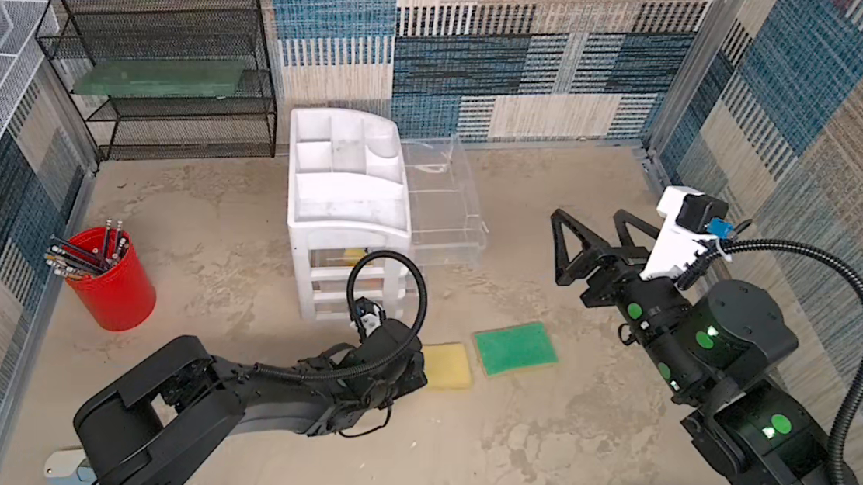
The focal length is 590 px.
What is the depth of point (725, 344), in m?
0.466
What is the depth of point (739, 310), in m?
0.469
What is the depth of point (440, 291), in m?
1.015
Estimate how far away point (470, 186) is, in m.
0.911
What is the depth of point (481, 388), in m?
0.911
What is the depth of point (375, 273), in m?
0.874
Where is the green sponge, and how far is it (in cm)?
(509, 348), 93.0 cm
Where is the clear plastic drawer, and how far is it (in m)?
(447, 227), 0.934 m
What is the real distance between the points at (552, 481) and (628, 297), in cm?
38.9
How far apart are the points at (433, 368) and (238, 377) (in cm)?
45.5
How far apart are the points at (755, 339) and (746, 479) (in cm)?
13.0
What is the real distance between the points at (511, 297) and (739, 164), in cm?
45.5
